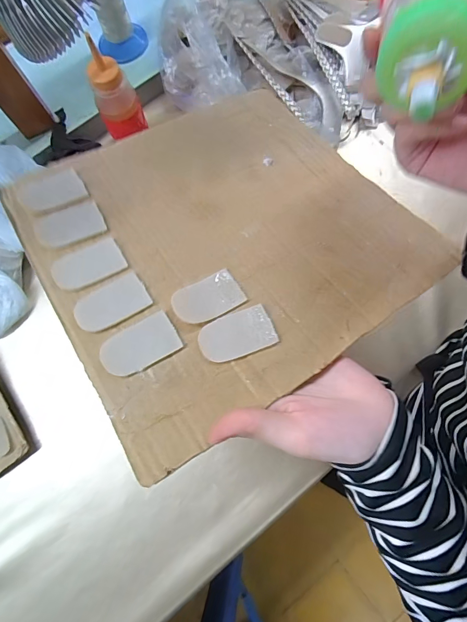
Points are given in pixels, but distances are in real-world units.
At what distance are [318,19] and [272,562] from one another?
1.19 metres

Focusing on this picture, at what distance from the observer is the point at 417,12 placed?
148mm

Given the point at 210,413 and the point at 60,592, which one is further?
the point at 60,592

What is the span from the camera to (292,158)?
0.32 meters

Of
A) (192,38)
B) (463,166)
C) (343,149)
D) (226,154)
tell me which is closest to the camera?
(463,166)

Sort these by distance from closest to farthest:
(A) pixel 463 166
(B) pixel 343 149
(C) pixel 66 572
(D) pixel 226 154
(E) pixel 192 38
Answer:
(A) pixel 463 166 → (D) pixel 226 154 → (C) pixel 66 572 → (E) pixel 192 38 → (B) pixel 343 149

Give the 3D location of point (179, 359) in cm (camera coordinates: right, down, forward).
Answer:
(-3.7, 3.3, 23.7)

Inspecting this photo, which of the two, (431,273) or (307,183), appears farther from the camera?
(307,183)

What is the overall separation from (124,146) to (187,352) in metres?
0.21

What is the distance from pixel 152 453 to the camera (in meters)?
0.21

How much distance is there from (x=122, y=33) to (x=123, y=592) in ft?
2.20

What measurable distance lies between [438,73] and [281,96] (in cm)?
34.8

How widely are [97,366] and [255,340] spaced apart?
0.11 m

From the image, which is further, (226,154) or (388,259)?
(226,154)

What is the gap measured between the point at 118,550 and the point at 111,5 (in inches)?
25.11

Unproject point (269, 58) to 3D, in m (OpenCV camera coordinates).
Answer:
(0.047, -0.330, 0.451)

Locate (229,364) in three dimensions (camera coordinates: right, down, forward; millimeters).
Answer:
(-3, 37, 235)

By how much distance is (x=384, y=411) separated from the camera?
22.2cm

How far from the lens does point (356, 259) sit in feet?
0.90

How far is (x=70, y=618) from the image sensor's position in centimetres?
33.5

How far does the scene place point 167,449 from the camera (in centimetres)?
20.7

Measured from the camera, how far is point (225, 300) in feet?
0.83

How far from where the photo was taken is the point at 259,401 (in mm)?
220
